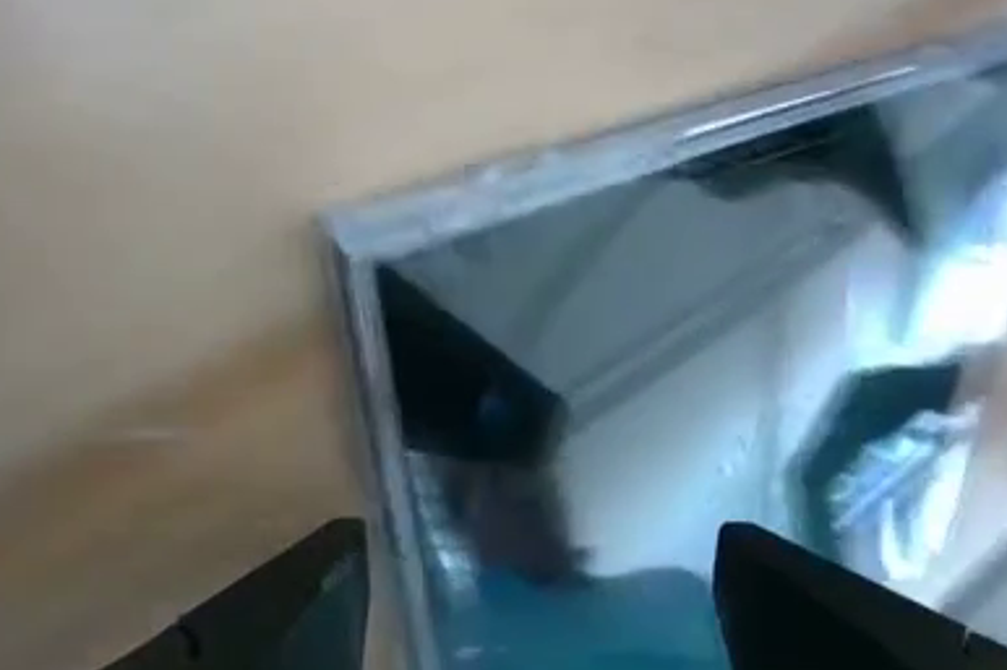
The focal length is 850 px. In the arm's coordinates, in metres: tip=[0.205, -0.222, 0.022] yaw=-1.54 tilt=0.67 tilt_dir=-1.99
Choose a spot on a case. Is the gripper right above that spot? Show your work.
Case: pixel (700, 431)
Spot straight below the gripper: (493, 507)
Error right in the picture: about 0.040 m
Error up in the picture: about -0.003 m
Picture right, in the arm's axes = (cos(yaw), sin(yaw)) = (cos(-1.54), sin(-1.54)) = (0.031, -1.000)
Picture up, in the arm's axes = (-sin(yaw), cos(yaw)) = (1.000, 0.031)
Move = error right * picture right + error up * picture up = 0.040 * (0.031, -1.000) + (-0.003) * (1.000, 0.031) = (-0.002, -0.040) m
Goal = tip + move = (0.205, -0.222) + (-0.002, -0.040) = (0.203, -0.262) m
Distance to move = sqrt((-0.002)^2 + (-0.040)^2) = 0.040 m
Lined up (within 0.02 m)? 0.040 >= 0.02, so no
